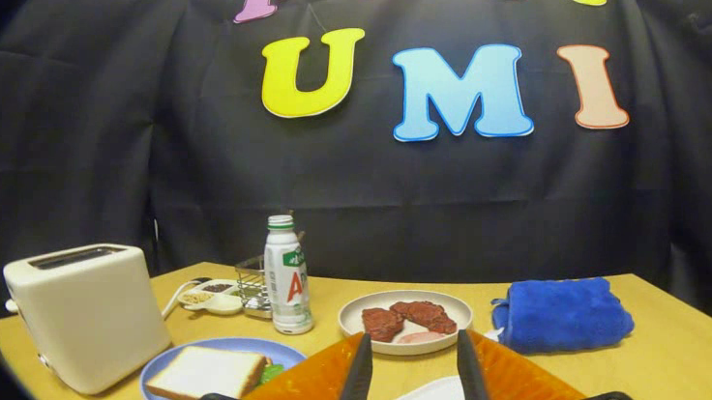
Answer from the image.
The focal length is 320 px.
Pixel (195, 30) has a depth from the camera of 93.8 centimetres.
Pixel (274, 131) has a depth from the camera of 84.7 centimetres.
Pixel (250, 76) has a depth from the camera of 87.8 centimetres.
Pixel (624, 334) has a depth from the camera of 26.0 centimetres.
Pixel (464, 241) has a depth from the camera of 71.6 centimetres.
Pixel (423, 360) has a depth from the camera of 35.0 centimetres.
